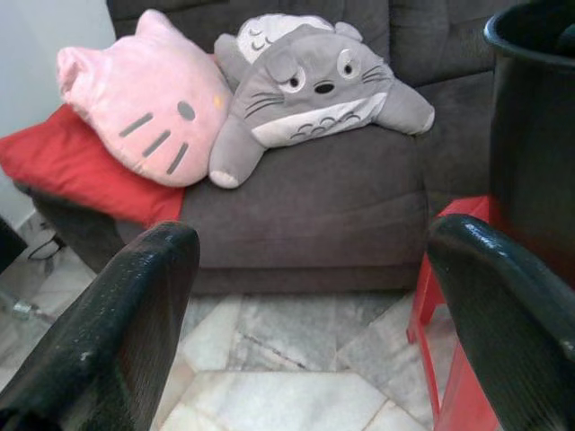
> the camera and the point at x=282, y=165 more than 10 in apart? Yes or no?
Yes
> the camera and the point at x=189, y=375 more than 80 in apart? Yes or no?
No
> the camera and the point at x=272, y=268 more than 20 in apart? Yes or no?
Yes
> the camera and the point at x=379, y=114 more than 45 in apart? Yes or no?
No
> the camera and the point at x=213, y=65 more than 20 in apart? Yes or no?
Yes
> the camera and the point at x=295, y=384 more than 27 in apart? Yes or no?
Yes
